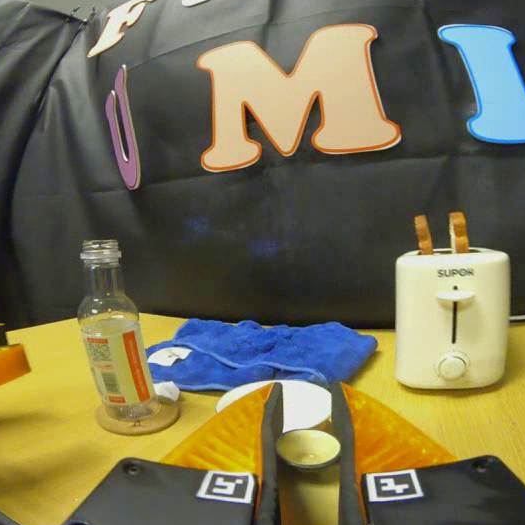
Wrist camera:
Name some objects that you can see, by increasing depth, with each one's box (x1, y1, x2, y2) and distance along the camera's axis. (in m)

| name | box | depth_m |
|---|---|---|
| clear glass bottle | [78, 240, 156, 421] | 0.243 |
| round wooden coaster | [96, 398, 180, 435] | 0.272 |
| white toaster | [395, 247, 510, 389] | 0.299 |
| blue cloth | [147, 319, 377, 391] | 0.414 |
| orange letter M | [197, 24, 401, 172] | 0.510 |

